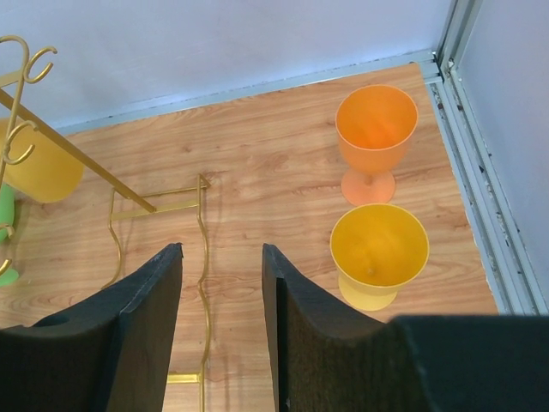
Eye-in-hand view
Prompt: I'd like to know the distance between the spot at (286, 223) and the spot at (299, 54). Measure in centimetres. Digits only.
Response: 29.4

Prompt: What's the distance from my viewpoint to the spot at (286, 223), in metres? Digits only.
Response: 0.546

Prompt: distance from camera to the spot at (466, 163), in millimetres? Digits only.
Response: 555

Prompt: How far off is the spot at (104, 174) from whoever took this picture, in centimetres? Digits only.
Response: 42.3

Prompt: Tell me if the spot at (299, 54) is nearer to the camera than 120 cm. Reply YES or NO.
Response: YES.

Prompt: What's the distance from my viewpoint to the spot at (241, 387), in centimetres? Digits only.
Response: 46.8

